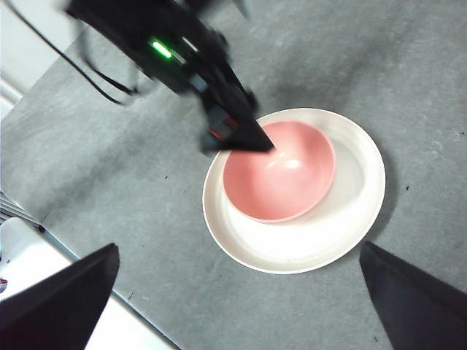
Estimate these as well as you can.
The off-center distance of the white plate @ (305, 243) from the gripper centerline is 68 millimeters right.
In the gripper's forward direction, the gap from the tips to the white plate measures 188 millimeters.
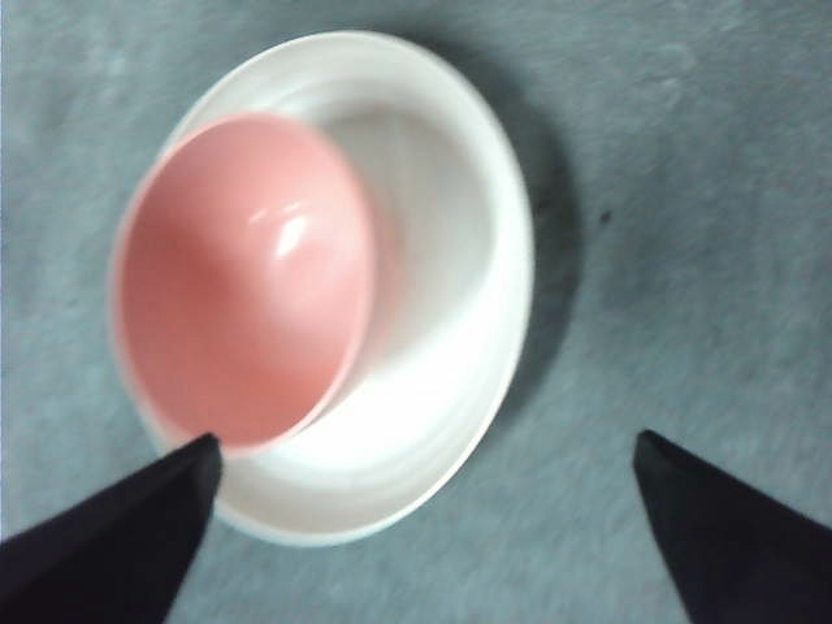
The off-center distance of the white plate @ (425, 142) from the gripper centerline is 1 millimeter left.
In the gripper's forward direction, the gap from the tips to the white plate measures 149 millimeters.
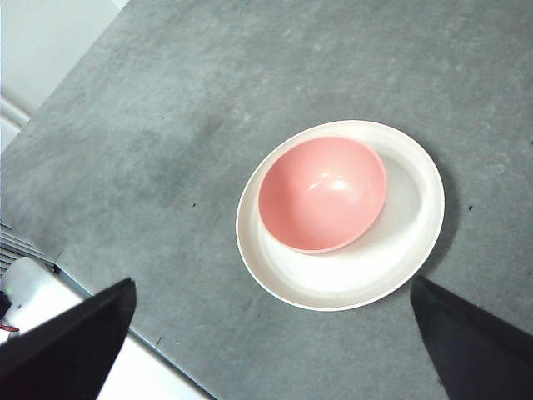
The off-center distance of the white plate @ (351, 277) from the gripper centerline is 70 millimeters right.
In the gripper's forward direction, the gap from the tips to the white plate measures 189 millimeters.
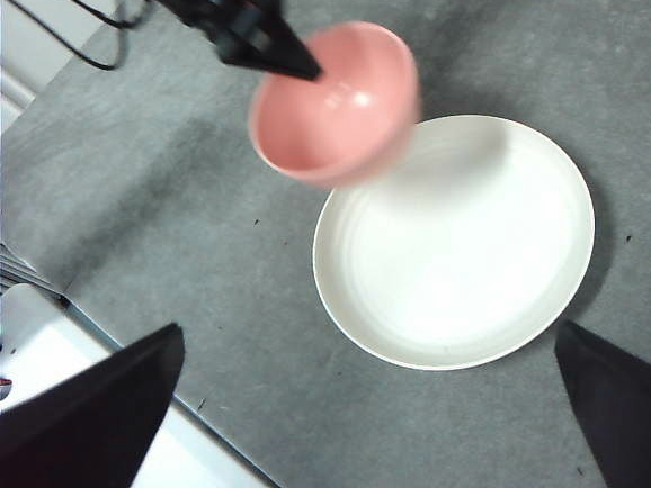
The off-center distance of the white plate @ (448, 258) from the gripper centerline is 58 millimeters right.
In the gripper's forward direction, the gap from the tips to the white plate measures 230 millimeters.
